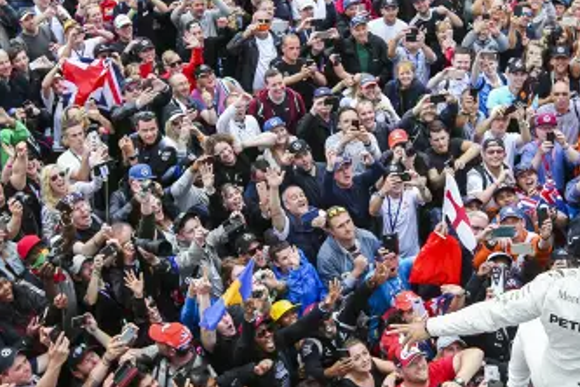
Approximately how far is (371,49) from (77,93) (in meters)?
3.22

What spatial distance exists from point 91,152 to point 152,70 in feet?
6.06

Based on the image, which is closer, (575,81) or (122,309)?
(122,309)

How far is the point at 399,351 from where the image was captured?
621 centimetres

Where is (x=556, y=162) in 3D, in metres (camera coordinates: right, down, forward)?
(2.45, -0.28, 8.38)

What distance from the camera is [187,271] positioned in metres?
7.21

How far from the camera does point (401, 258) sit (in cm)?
786

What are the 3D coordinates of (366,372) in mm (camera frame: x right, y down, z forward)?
(518, 1203, 6231)

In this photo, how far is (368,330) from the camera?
22.9 feet

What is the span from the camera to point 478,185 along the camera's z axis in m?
8.11

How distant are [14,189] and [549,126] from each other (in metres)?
4.74

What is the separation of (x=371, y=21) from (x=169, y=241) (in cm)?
450

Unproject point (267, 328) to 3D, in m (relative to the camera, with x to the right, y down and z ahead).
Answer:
(-0.16, 0.94, 6.49)

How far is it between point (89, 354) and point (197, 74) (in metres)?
4.28

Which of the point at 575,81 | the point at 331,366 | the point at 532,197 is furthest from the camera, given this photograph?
the point at 575,81

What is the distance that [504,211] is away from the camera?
7562 mm

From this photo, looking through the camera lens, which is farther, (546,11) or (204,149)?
(546,11)

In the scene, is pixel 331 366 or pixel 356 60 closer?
pixel 331 366

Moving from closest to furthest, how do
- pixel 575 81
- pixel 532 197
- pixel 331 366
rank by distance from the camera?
pixel 331 366
pixel 532 197
pixel 575 81

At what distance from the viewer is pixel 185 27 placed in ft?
34.1

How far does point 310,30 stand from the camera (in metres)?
10.5

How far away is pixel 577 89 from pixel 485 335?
13.7ft

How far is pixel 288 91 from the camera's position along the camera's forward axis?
9.42 metres
